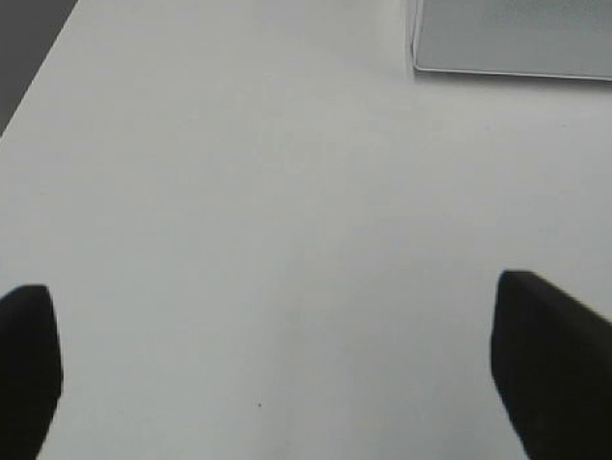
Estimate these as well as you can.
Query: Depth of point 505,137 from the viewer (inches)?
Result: ~18.4 inches.
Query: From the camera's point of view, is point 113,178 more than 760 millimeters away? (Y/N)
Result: N.
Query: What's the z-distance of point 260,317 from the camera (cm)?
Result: ~39.0 centimeters.
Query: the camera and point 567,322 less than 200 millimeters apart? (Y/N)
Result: Y.
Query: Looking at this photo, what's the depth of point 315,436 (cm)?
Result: ~35.0 centimeters.
